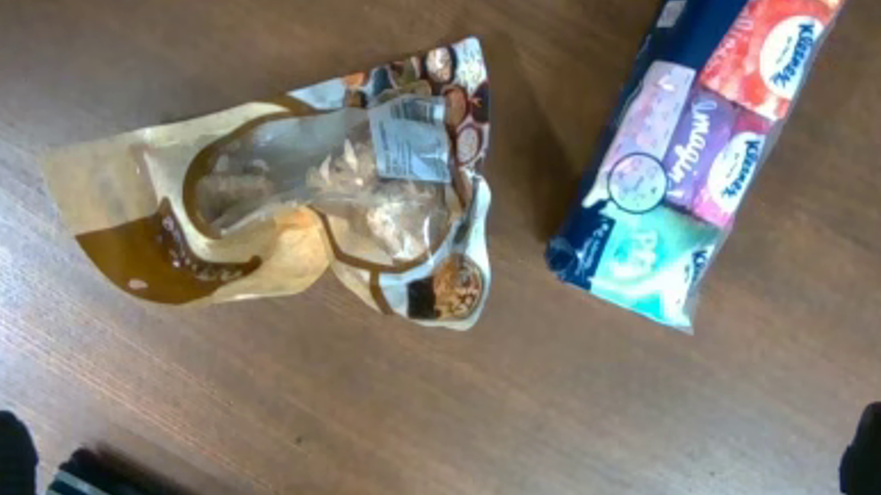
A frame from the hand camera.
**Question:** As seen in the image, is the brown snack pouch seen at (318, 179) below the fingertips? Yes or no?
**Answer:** no

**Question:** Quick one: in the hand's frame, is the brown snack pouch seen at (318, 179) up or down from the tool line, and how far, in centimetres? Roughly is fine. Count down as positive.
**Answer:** 8

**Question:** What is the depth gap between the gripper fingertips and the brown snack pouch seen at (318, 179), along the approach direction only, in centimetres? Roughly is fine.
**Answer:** 25

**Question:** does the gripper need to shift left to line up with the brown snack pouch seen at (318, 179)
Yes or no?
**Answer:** yes

